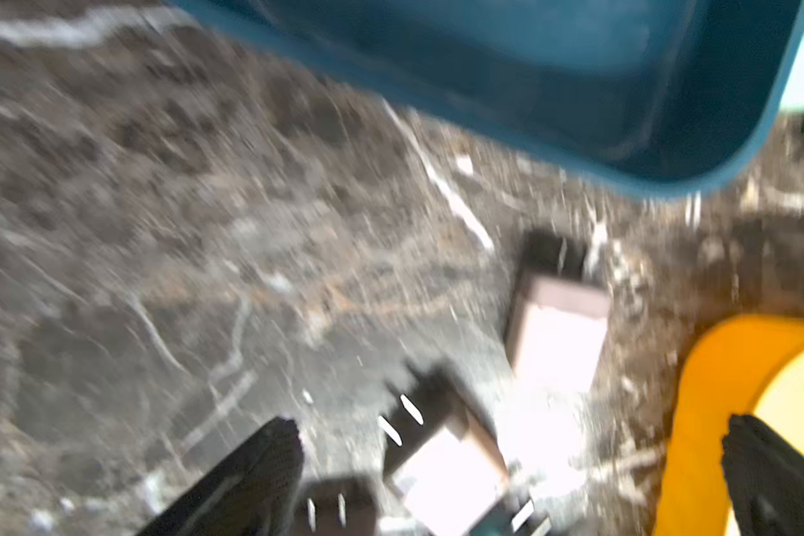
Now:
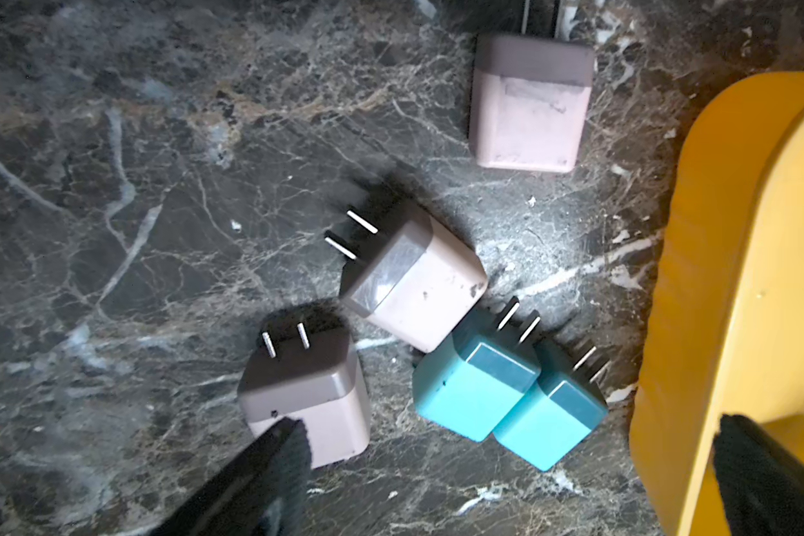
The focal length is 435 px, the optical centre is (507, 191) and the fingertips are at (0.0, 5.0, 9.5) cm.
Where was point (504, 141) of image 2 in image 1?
[535, 355]
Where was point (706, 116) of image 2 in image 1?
[702, 347]
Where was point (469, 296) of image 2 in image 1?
[491, 494]
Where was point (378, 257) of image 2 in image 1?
[419, 444]
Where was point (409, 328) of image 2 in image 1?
[436, 517]
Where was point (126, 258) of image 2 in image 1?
[214, 413]
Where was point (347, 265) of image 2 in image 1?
[390, 446]
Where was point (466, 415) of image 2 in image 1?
out of view
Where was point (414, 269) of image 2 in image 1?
[448, 460]
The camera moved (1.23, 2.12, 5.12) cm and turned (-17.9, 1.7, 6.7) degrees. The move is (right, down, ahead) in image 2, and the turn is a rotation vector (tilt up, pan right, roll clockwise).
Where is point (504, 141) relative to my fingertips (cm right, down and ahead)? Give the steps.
Same point in image 1: (535, 355)
Lens distortion: small, but non-square pixels can throw off triangulation
Depth by eye ≈ 15.6 cm
Right of the camera = (x − centre x) × depth / focal length = (504 − 507) × 15.6 / 435 = -0.1 cm
Down from the camera = (y − centre y) × depth / focal length = (141 − 191) × 15.6 / 435 = -1.8 cm
From the fingertips = (right, down, depth) − fingertips = (-0.1, -1.8, 15.6) − (0.0, 5.0, 9.5) = (-0.1, -6.8, 6.1) cm
Would the fingertips close on that exact spot? no
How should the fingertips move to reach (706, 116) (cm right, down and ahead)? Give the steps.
Same point in image 1: (702, 347)
Lens distortion: small, but non-square pixels can throw off triangulation
Depth by eye ≈ 19.1 cm
Right of the camera ≈ 8.7 cm
Down from the camera ≈ -3.1 cm
From the fingertips = (right, down, depth) − fingertips = (8.7, -3.1, 19.1) − (0.0, 5.0, 9.5) = (8.7, -8.1, 9.6) cm
Would the fingertips close on that exact spot? no
